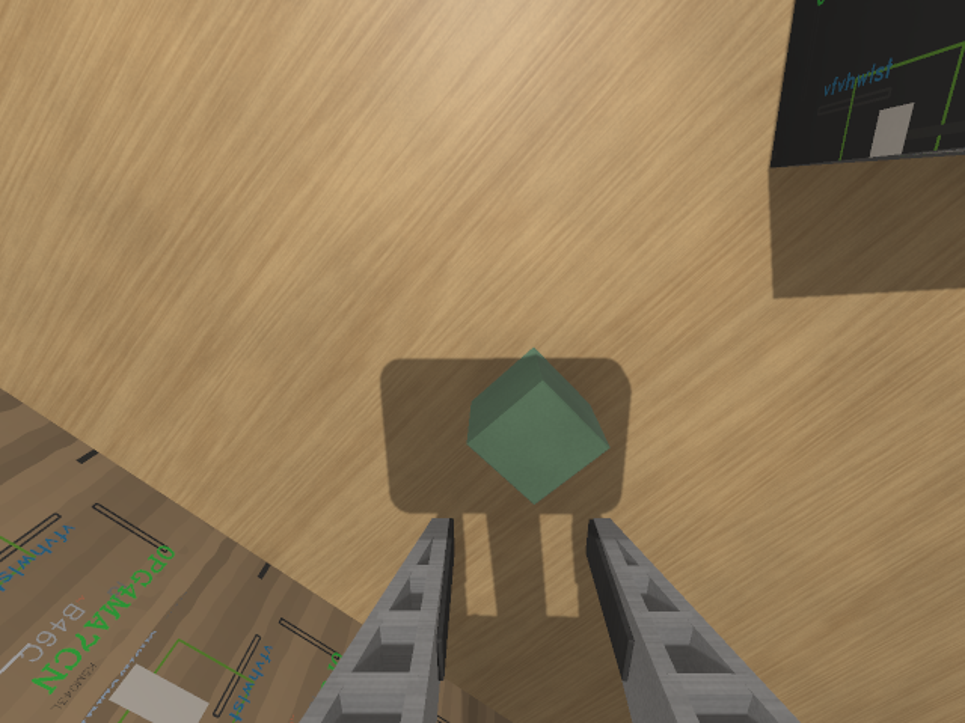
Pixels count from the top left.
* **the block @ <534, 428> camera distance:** 10.8 cm
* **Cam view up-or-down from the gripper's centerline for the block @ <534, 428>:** up
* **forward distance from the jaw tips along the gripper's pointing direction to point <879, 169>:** 2.5 cm
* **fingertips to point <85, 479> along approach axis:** 19.6 cm
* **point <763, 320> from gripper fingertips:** 9.1 cm
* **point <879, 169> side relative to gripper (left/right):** right
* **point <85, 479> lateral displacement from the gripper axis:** left: 32.7 cm
